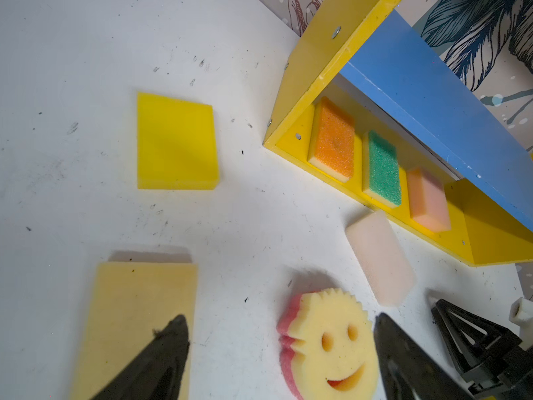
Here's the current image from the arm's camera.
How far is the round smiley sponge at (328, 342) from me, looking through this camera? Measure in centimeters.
21.7 cm

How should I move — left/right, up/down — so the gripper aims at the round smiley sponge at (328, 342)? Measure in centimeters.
4.9 cm to the right, then 12.9 cm down

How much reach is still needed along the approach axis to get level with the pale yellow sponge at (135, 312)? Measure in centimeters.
4.9 cm

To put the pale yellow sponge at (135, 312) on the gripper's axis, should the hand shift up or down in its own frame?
down

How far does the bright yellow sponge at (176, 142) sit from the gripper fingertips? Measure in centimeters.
18.4 cm

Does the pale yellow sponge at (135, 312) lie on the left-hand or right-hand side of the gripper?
left

